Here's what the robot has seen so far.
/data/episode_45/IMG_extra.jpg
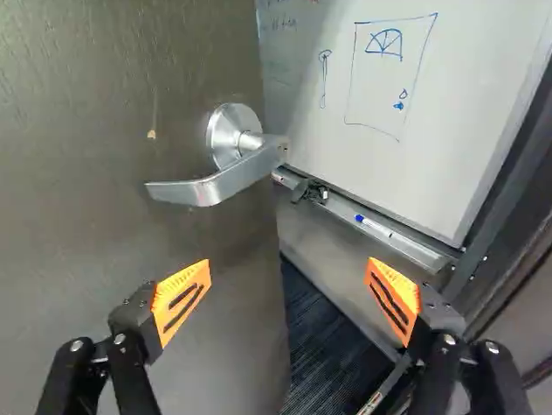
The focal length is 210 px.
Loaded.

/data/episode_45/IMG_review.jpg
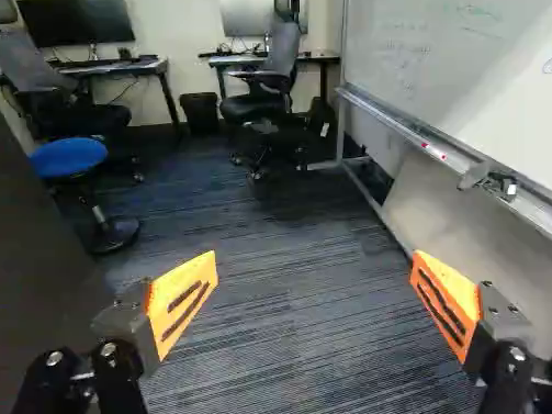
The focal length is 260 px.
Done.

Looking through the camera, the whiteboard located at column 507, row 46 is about 593 mm away.
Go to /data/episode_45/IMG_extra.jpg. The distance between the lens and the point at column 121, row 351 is 96 mm.
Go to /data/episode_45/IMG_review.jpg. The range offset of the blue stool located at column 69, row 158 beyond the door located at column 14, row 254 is 579 mm.
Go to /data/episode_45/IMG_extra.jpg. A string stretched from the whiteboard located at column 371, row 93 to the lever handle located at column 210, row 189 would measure 528 mm.
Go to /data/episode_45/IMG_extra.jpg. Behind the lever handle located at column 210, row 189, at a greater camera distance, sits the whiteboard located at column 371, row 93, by 346 mm.
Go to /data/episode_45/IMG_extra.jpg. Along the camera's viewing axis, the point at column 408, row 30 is 417 mm out.
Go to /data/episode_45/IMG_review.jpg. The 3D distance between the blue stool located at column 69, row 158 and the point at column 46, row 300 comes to 760 mm.
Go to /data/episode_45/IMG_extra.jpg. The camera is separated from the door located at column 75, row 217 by 163 mm.
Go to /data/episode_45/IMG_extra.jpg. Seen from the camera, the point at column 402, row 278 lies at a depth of 140 mm.
